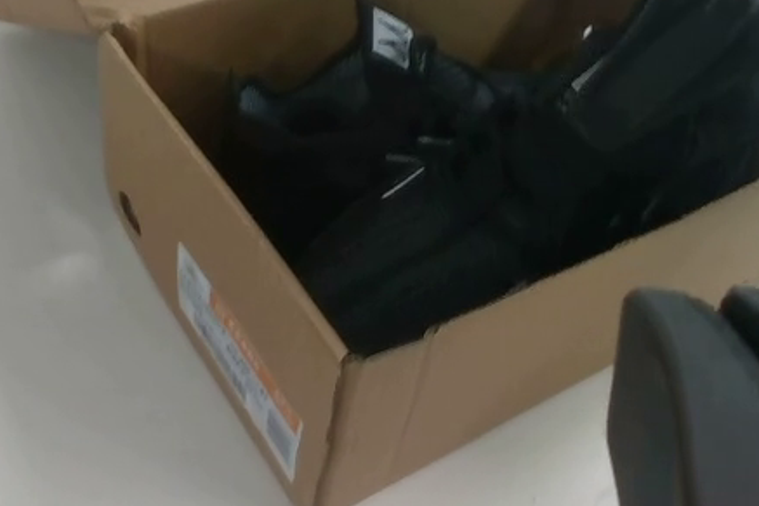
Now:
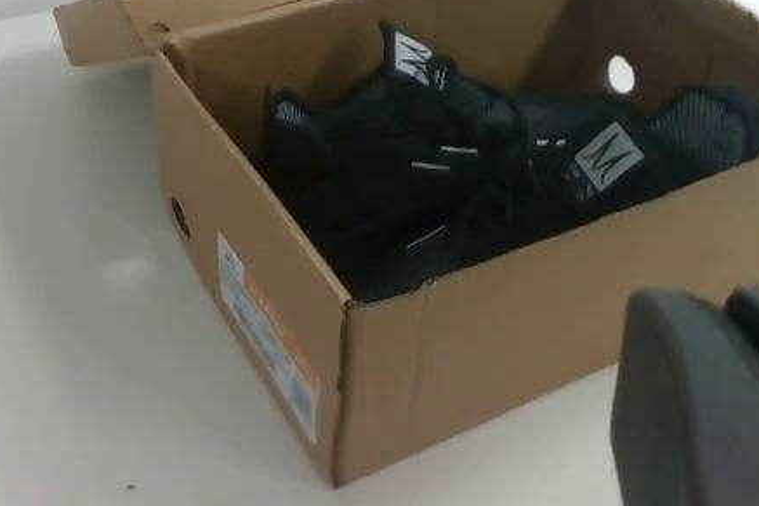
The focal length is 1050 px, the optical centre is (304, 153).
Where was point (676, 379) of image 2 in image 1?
on the gripper
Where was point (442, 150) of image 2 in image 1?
[419, 141]
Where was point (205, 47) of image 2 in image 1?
[158, 26]
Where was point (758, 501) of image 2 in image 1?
on the gripper
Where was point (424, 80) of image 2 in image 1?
[403, 64]
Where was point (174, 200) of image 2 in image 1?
[123, 195]
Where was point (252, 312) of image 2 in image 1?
[217, 331]
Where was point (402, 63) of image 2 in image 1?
[379, 44]
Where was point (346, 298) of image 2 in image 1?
[343, 353]
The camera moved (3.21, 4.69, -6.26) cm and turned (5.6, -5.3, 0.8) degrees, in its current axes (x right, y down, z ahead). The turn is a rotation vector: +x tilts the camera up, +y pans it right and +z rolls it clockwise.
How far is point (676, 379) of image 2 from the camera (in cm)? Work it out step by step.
Match in image 1: it moves with the camera, so can't triangulate
Depth by eye ≈ 8.8 cm
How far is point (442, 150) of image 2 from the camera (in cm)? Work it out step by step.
Match in image 1: (419, 141)
Lens distortion: small
Without the rotation = (419, 141) rotated by (-5.6, 5.3, -0.8) degrees = (520, 242)
Parallax in y = 242 − 150 = 92 px
Pixels from centre = 242 − 153 = 89 px
Depth = (focal length × move down − pixels from centre × move ahead) / parallax = (1050 × 4.69 − 89 × (-6.26)) / 92 = (4924.5 − (-557.14)) / 92 = 5481.64 / 92 = 59.6 cm
